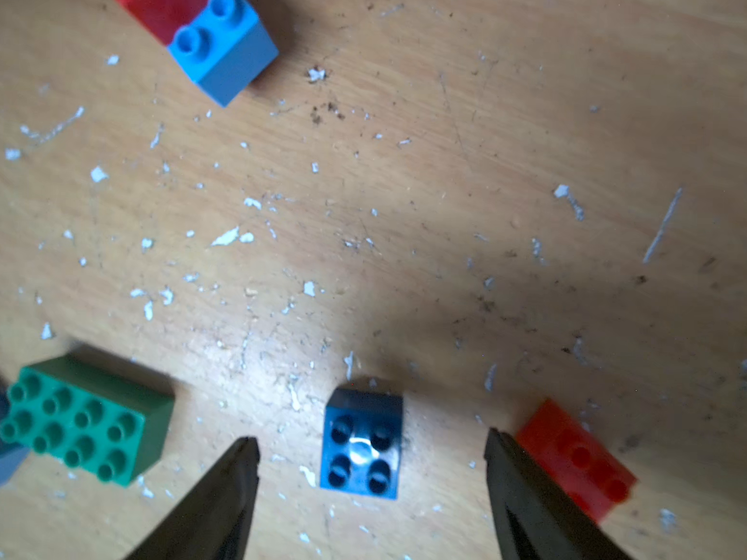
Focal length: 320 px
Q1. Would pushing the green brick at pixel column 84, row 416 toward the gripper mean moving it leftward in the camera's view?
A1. no

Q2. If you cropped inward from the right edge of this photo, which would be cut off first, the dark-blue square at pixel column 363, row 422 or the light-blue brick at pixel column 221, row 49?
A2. the dark-blue square

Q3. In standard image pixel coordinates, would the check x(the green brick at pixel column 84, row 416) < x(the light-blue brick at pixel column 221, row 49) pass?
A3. yes

